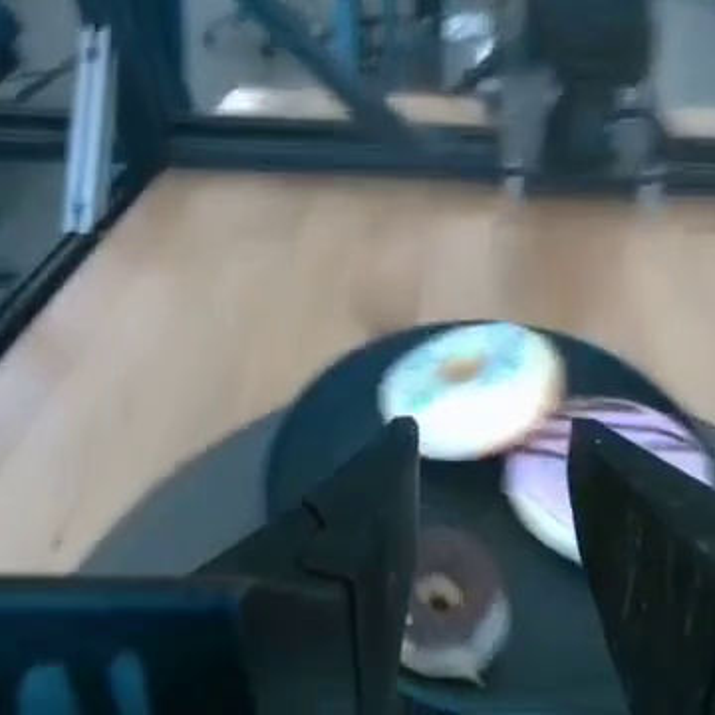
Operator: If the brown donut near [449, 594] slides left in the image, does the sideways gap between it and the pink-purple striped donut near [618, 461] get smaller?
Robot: No
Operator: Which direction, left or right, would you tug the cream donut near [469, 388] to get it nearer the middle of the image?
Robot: Left
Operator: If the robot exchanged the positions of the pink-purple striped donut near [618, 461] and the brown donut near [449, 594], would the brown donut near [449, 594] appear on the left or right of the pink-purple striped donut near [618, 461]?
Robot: Right
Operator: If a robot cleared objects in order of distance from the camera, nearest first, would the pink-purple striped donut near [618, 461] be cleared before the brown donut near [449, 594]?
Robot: Yes
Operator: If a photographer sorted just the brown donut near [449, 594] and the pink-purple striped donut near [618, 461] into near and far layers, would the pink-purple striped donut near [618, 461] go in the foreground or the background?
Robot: The foreground
